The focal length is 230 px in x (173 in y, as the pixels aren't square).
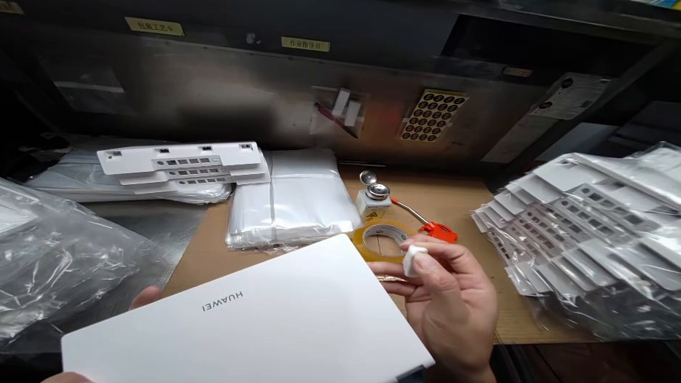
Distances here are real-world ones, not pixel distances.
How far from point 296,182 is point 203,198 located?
0.176 meters

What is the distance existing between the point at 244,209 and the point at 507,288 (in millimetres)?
497

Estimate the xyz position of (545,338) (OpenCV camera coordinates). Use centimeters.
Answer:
(30.6, 28.9, 30.1)

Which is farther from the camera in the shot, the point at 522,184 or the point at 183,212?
the point at 183,212

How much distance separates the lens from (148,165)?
36.7 cm

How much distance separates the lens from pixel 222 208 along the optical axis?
437mm

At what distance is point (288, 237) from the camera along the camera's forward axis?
0.372m

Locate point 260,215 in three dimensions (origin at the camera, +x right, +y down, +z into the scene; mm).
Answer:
(-138, 57, 386)

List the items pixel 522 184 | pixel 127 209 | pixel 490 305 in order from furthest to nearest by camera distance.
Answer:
pixel 127 209
pixel 522 184
pixel 490 305

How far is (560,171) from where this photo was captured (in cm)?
32.7

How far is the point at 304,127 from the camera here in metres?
0.584

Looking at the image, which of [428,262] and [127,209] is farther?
[127,209]

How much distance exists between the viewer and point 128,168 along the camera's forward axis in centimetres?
35.8

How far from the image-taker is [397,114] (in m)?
0.528

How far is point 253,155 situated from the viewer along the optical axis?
416mm

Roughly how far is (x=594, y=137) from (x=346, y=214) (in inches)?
31.63

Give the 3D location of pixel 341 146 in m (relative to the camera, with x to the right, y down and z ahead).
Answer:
(0.001, -0.144, 0.592)

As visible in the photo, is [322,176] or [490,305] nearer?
[490,305]

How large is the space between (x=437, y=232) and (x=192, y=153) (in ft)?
1.551

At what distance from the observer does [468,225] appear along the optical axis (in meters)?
0.492

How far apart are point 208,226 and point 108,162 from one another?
0.613ft

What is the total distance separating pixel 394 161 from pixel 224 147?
1.343 feet

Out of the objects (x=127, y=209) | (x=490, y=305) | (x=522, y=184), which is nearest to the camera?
(x=490, y=305)
